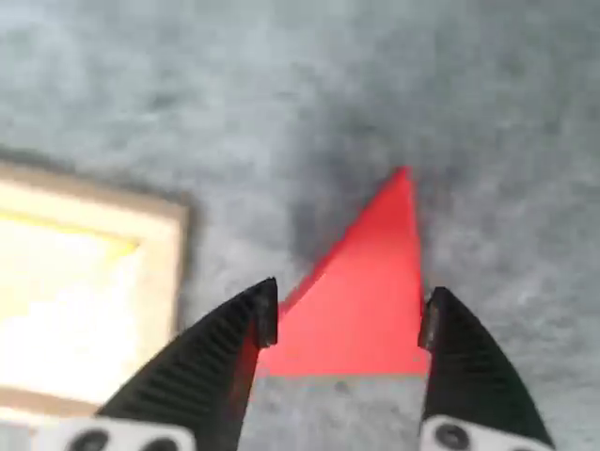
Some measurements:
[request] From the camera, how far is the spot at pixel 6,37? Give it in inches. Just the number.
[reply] 3.9
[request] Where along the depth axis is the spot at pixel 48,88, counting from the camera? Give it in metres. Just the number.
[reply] 0.105
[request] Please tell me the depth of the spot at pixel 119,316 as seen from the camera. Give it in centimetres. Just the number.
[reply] 14.0
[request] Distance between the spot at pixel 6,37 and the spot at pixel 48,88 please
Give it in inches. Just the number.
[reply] 0.5
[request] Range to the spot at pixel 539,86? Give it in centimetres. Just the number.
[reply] 9.3
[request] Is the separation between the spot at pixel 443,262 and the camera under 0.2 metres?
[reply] yes
